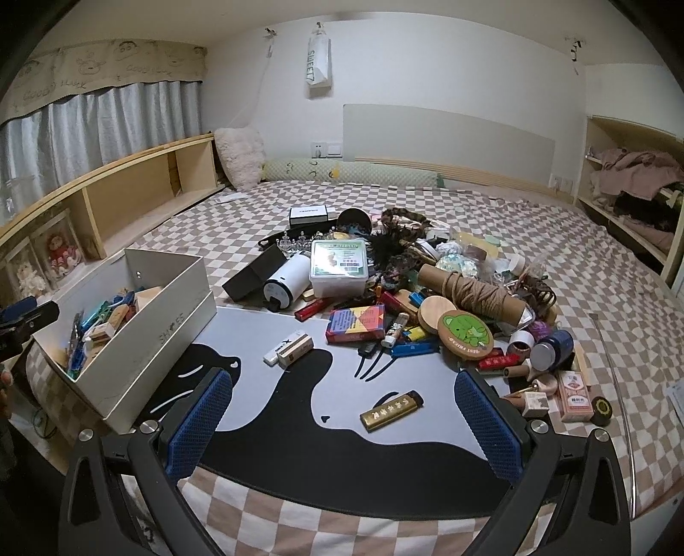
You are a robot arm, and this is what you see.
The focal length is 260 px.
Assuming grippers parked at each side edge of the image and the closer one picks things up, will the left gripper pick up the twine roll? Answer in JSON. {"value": "no"}
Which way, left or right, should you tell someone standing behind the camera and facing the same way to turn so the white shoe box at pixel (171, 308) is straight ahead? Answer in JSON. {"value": "left"}
